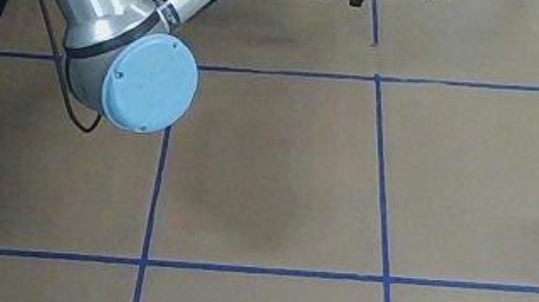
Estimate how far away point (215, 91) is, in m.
1.217
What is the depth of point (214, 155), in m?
1.136
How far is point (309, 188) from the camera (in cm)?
110.0
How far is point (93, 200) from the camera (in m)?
1.086
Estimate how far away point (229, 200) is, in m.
1.087
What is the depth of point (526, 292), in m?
0.995
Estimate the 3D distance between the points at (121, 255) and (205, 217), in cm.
15.2
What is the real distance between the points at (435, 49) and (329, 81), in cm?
23.7
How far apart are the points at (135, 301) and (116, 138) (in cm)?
30.6
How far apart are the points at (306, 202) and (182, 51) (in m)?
0.478
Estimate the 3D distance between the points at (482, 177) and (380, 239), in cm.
22.9
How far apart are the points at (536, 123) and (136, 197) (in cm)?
75.6
